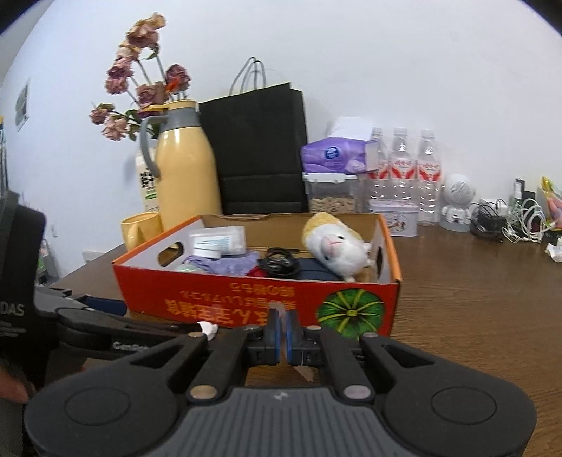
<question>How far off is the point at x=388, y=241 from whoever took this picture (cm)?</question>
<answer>Roughly 27.4 cm</answer>
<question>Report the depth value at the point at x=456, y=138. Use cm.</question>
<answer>Roughly 48.1 cm</answer>
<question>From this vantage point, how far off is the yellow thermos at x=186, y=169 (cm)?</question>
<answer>Roughly 46.9 cm</answer>
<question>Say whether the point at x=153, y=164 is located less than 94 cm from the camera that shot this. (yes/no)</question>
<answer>Yes</answer>
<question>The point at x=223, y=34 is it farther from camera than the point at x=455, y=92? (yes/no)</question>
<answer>Yes</answer>
